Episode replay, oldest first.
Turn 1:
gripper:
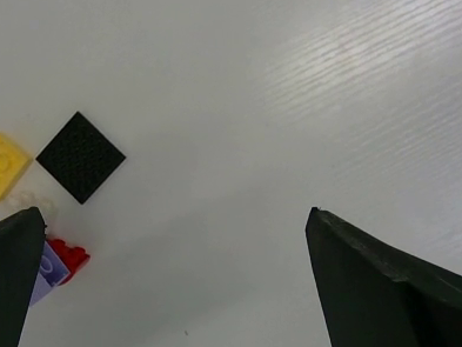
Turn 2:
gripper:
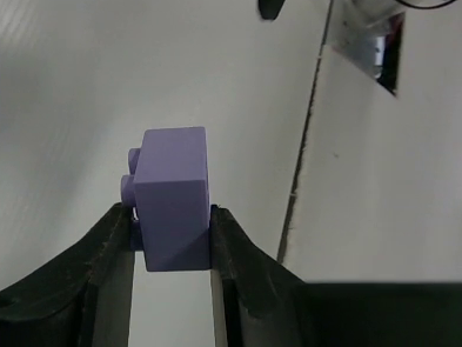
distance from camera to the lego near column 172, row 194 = 12.2 centimeters
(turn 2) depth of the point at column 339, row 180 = 49.1 centimeters
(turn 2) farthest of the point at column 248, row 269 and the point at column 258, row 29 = the point at column 258, row 29
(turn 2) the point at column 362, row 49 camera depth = 56.0 centimeters
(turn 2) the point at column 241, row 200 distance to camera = 41.2 centimeters
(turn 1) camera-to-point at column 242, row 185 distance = 32.2 centimeters
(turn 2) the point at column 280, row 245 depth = 43.2 centimeters
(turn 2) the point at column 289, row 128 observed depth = 46.4 centimeters
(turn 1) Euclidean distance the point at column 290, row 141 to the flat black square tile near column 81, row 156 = 14.7 centimeters
